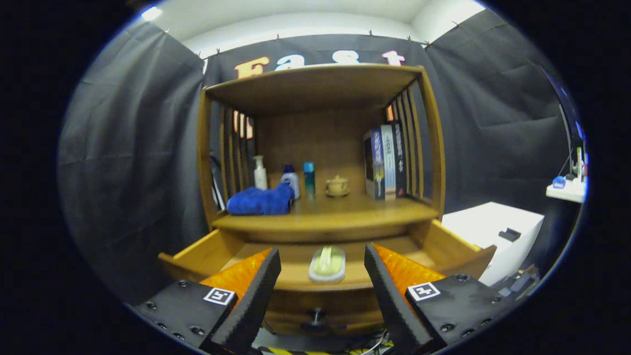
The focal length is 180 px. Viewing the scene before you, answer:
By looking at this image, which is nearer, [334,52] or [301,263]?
[301,263]

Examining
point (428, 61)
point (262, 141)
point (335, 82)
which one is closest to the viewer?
point (335, 82)

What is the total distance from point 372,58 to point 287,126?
3.238ft

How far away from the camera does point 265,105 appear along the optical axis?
57.5 cm

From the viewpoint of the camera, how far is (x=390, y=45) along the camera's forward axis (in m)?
1.02

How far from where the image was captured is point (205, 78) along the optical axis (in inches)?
44.90

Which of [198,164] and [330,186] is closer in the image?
[198,164]

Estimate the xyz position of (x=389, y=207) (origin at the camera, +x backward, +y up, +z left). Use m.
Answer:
(-0.452, -0.092, -0.196)

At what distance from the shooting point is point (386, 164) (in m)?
0.53

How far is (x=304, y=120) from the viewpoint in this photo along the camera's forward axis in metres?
0.73

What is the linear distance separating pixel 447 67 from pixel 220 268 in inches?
80.22

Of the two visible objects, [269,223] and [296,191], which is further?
[296,191]

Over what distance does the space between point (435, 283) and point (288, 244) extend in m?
0.48

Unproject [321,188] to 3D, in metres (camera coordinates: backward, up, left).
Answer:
(-0.749, -0.051, -0.026)

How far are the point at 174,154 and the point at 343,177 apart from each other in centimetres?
104.6

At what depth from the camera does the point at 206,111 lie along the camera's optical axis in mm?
387

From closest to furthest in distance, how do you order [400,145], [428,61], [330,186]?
[400,145], [330,186], [428,61]

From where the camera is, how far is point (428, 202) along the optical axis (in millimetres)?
404

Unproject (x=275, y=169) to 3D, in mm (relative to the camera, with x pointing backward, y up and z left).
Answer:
(-763, 36, 172)

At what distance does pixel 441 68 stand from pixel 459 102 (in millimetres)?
378

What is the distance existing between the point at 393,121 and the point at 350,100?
175 mm

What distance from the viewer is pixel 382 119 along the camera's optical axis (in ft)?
2.27

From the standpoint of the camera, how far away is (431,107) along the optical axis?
33.8 cm
